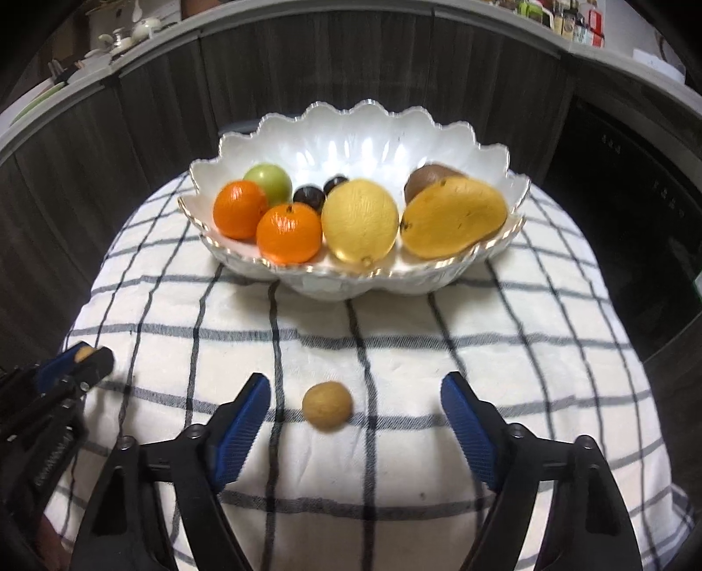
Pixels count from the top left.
(1) Which of the green apple or the mango would a right-to-left scan of the image pass over first?
A. the green apple
B. the mango
Solution: B
(2) In a horizontally flipped copy of this photo, which side would the mango be on compared with the green apple, right or left?
A. right
B. left
Solution: B
